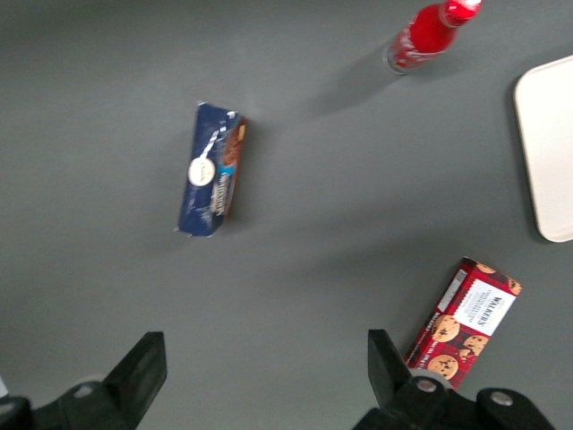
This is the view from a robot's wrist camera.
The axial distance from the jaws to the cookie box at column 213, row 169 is 26 cm.
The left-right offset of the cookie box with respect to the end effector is 7 cm to the left.
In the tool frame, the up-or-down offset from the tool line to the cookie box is 7 cm up.
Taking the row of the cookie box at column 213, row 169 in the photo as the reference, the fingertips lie below it.
